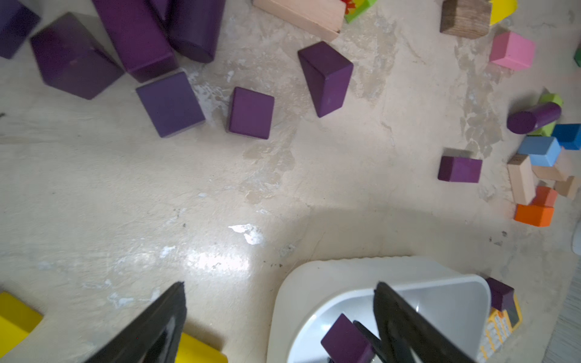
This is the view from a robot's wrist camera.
relative to the yellow cube at [194, 348], is the small purple cube at [168, 97] down or up in the photo up
Is the small purple cube at [168, 97] narrow enough for a parallel gripper with a 10 millimeters stroke? no
Should the yellow cube at [194, 348] go left or right if it is to be horizontally centred in this photo? right
